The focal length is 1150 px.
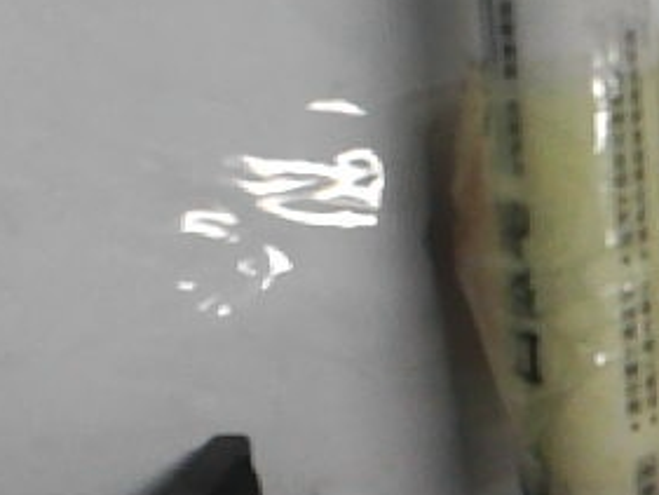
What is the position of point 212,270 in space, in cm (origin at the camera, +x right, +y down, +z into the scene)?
(-1.3, 0.3, 13.1)

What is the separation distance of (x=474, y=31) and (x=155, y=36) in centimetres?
3.6

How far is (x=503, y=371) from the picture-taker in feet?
0.386

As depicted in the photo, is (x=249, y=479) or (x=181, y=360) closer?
(x=249, y=479)

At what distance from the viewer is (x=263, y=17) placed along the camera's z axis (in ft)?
0.418

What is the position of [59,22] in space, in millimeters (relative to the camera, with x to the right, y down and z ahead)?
(-27, -23, 123)

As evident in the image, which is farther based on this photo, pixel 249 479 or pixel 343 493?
pixel 343 493

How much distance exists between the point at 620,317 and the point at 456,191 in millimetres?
22

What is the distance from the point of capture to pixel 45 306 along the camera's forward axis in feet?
0.418

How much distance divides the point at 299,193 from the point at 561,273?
0.035m

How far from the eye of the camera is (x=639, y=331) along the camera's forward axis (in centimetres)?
11.1

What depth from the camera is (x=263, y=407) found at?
5.32 inches

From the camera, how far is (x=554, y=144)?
10.6 centimetres

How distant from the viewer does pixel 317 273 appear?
13.4 centimetres

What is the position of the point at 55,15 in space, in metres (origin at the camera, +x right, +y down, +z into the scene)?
(-0.027, -0.024, 0.122)

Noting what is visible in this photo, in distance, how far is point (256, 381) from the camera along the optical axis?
0.441 ft

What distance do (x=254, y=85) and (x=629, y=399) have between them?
5.3cm

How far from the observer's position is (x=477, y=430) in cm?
14.2

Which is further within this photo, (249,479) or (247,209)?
(247,209)

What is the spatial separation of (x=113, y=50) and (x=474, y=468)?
65mm
